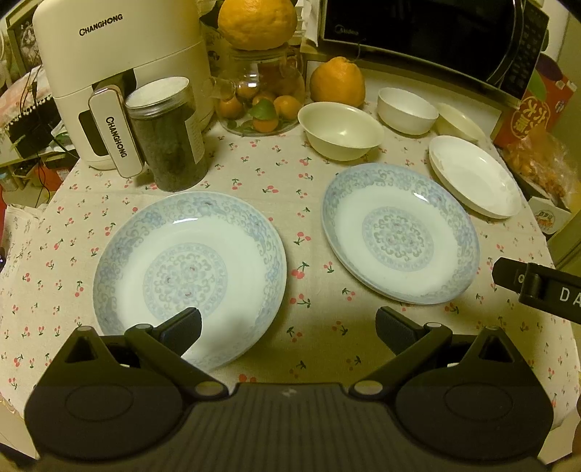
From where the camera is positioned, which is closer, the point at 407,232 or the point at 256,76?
the point at 407,232

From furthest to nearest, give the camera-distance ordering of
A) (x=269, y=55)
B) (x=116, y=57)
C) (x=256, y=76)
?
(x=256, y=76) > (x=269, y=55) > (x=116, y=57)

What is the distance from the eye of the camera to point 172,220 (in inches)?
10.32

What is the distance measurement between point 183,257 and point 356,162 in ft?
0.814

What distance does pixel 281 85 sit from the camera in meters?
0.347

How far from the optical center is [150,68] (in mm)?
229

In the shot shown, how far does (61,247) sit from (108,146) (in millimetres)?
141

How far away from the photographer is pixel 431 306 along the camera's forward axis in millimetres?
230

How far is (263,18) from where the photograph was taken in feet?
0.717

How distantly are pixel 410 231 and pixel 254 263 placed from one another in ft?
0.553

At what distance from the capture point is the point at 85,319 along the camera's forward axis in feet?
0.671

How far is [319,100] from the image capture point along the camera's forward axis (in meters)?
0.407

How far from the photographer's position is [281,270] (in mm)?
213

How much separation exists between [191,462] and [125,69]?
34.3cm

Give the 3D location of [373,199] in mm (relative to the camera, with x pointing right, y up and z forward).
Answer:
(98, 55, 296)

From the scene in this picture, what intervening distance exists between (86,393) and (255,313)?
6.88 inches

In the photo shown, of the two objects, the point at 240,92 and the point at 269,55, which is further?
the point at 240,92

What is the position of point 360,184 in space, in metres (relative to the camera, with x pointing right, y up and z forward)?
(0.083, 0.072, 0.299)

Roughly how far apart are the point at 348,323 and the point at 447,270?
12.4 cm

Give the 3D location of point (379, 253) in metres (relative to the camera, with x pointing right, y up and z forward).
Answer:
(0.089, -0.007, 0.254)

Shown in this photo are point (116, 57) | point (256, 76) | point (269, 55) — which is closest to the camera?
point (116, 57)

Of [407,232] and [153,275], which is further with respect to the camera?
[407,232]

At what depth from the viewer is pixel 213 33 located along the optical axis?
0.320m
